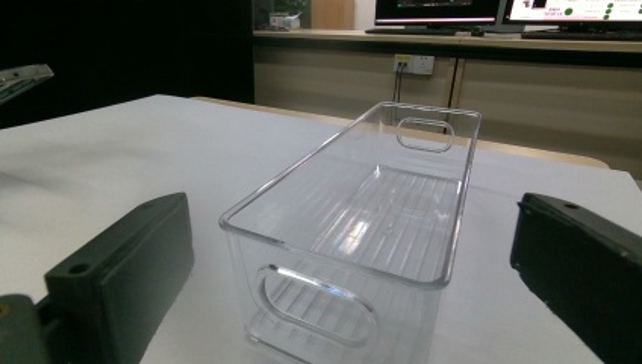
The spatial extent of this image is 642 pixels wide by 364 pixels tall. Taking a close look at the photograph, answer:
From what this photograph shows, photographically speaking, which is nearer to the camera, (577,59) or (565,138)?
(577,59)

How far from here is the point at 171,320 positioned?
0.621ft

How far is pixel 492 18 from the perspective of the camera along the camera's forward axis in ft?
4.994

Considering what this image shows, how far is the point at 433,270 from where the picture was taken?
225 mm

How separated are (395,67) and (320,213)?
1.369 meters

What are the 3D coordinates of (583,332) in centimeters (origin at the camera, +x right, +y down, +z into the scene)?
(5.6, 3.2, 7.0)

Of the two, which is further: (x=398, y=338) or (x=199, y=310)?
(x=199, y=310)

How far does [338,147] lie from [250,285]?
0.442 feet

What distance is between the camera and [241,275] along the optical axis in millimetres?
155

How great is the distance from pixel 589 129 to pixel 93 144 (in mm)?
1585

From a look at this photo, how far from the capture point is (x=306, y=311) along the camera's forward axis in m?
0.190

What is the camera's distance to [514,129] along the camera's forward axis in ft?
4.537

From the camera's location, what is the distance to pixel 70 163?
1.269 feet

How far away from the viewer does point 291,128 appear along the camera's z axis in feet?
1.632

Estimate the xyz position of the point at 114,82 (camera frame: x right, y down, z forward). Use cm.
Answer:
(-80.7, -38.6, 127.9)

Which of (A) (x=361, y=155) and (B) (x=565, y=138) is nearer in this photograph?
(A) (x=361, y=155)

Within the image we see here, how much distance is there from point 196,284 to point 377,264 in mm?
123

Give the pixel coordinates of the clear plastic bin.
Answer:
[364,228]
